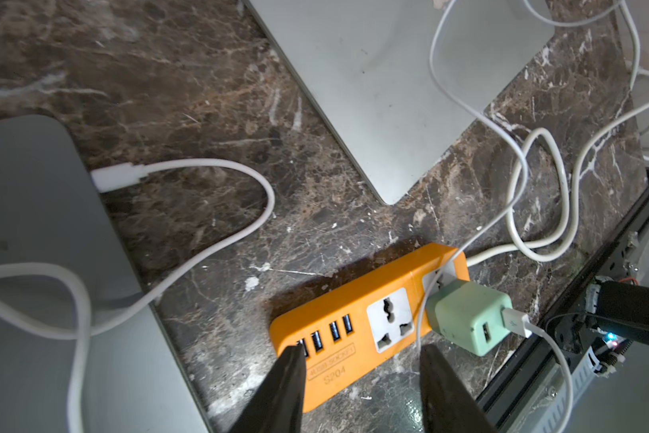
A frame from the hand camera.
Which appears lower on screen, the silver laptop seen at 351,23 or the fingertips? The fingertips.
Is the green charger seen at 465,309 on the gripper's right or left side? Right.
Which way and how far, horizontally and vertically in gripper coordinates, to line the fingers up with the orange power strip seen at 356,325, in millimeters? Left by 2 mm, then down by 58 mm.
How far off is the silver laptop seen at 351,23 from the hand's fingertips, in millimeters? 203 mm.
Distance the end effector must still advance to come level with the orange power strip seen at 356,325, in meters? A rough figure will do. 0.06 m.
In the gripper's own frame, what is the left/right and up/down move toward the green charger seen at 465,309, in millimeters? Right by 70 mm, then down by 48 mm.
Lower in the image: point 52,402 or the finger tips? Point 52,402.
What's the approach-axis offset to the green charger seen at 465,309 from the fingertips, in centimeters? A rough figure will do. 7 cm.
